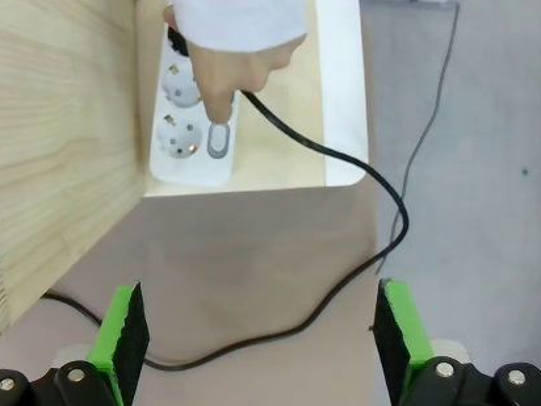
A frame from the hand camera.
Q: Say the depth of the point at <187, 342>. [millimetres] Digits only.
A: 513
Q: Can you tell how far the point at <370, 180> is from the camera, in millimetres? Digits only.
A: 490
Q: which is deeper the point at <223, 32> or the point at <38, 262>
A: point at <223, 32>
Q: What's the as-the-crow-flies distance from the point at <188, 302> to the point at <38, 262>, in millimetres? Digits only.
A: 324
